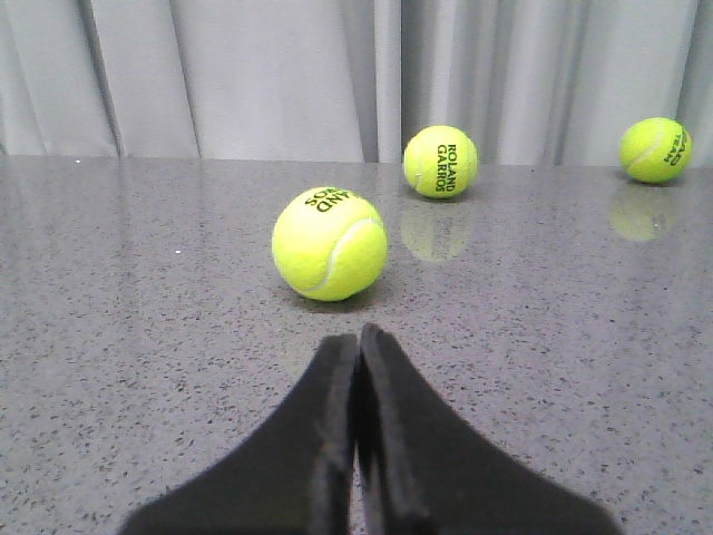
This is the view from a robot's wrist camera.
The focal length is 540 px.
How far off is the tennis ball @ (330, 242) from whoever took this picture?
About 29cm
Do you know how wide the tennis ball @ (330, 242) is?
About 7cm
